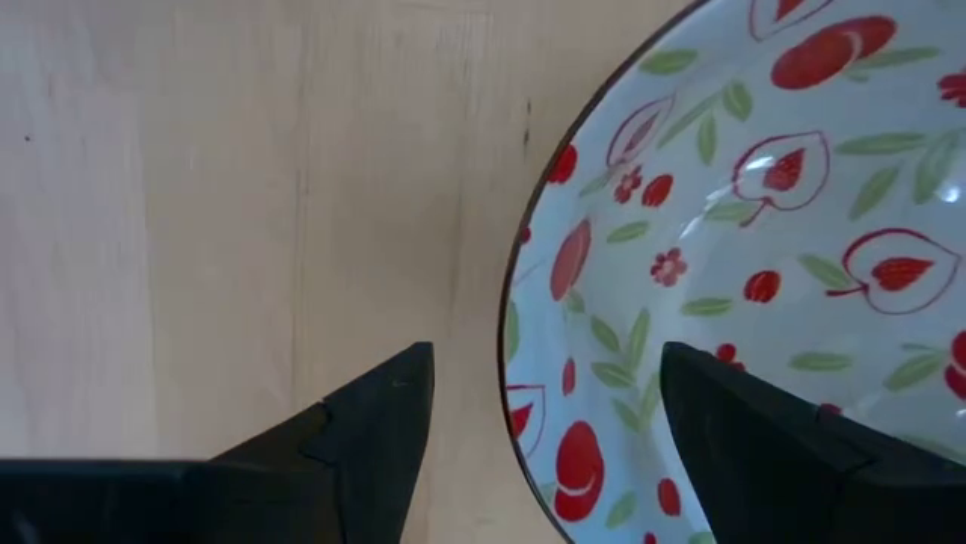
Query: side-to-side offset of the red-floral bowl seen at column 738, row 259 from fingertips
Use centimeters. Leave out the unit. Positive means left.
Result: -5.5
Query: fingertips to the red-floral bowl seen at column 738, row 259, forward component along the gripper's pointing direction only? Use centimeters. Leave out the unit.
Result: 2.3
